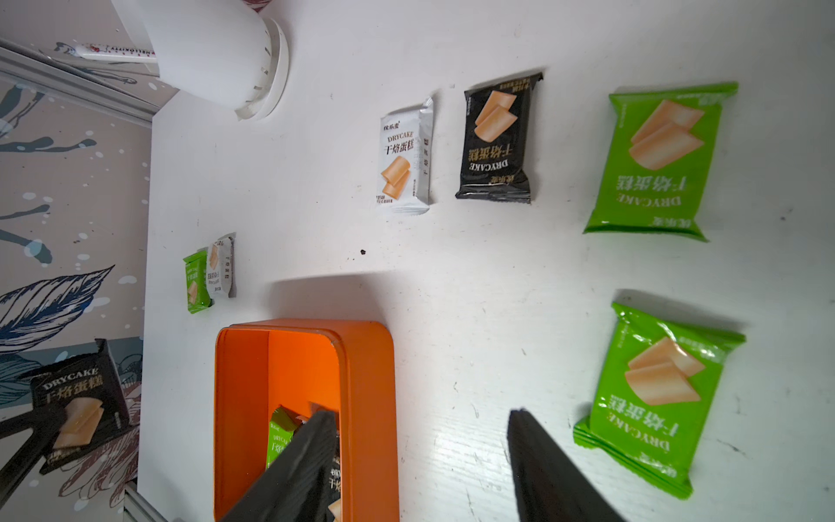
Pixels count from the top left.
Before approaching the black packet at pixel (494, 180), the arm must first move 4.9 cm to the right and 4.4 cm up.
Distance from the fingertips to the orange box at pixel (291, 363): 27.0 cm.
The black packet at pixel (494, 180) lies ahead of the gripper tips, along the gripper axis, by 13.5 cm.
